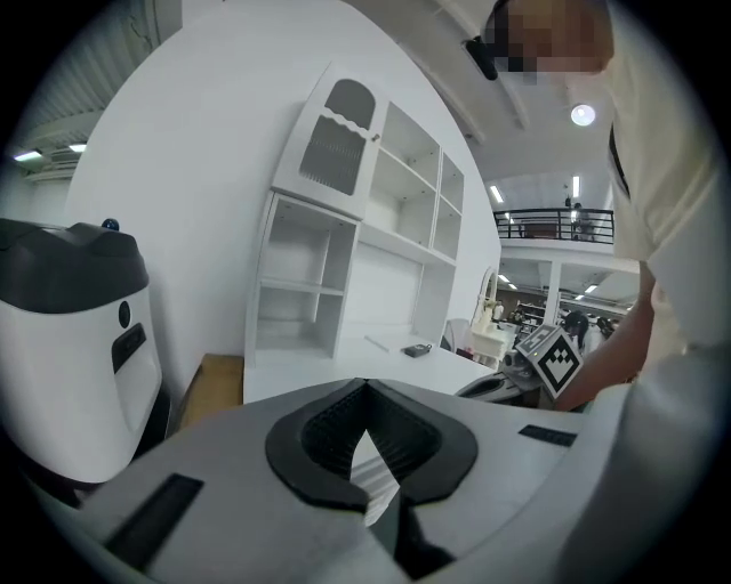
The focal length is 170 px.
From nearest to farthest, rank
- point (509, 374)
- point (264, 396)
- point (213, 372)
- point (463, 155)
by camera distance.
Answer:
point (509, 374) < point (264, 396) < point (213, 372) < point (463, 155)

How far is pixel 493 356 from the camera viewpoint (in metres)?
1.492

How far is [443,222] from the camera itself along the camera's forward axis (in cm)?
102.3

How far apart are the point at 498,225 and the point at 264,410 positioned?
5.731m

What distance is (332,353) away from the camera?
593 millimetres

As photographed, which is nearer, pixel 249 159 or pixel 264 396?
pixel 264 396

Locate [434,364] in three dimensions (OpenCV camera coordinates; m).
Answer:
(0.320, 0.330, 0.721)

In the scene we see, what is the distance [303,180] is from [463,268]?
1.549 meters

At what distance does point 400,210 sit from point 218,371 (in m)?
1.154

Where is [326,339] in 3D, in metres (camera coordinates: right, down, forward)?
(-0.149, 0.183, 0.649)

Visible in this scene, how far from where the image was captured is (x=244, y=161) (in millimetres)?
495

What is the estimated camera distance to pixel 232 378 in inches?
17.57

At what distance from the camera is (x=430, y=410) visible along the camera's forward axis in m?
0.065

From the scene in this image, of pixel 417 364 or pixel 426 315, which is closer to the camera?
pixel 417 364

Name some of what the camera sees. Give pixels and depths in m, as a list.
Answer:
- white shelf hutch [355,229]: 0.561 m

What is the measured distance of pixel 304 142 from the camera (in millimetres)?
397

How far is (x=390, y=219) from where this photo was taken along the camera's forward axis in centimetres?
93.2

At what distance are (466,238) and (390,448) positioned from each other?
5.928 feet
